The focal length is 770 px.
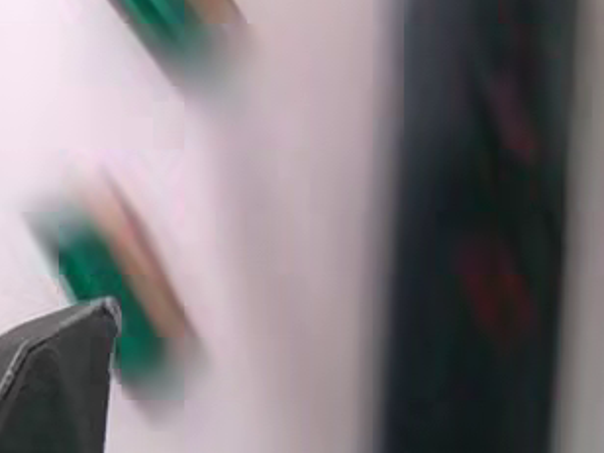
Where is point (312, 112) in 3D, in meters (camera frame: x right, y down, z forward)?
(0.002, -0.025, 0.169)

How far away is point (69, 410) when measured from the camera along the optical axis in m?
0.085

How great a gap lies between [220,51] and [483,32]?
0.198ft

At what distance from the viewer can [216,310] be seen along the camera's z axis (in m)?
0.180

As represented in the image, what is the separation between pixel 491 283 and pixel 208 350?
0.069 m

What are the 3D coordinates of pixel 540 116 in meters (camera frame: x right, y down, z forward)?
(0.046, -0.021, 0.147)

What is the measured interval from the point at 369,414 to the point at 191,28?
0.318 feet

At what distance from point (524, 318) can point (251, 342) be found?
6.2 cm

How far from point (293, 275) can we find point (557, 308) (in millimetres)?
57

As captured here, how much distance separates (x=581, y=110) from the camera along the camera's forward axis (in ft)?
0.487

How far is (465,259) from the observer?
0.505 feet

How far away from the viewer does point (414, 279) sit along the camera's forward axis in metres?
0.159

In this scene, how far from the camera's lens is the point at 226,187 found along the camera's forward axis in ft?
0.585

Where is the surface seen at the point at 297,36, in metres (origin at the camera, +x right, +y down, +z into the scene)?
(-0.001, -0.042, 0.170)

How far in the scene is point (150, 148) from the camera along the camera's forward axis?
18.6cm

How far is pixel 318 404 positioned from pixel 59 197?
3.36 inches

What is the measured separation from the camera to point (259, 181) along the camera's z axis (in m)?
0.175

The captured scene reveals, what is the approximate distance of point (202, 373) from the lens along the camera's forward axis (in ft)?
0.596
